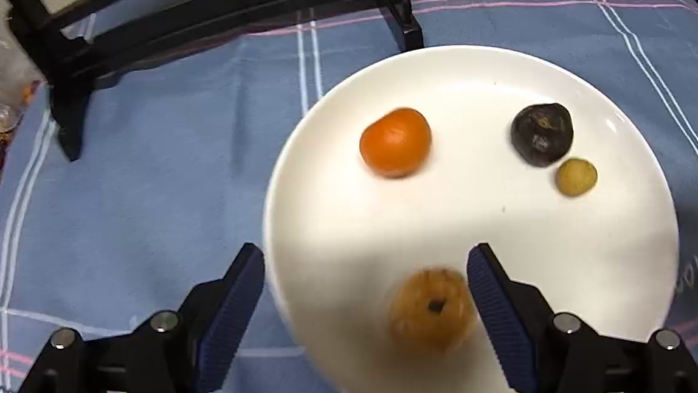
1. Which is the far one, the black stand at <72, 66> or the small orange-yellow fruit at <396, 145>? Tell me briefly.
The black stand, by depth.
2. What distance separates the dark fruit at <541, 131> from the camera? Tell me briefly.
Approximately 224 millimeters.
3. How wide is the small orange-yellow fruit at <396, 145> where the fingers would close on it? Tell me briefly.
Probably around 43 millimeters.
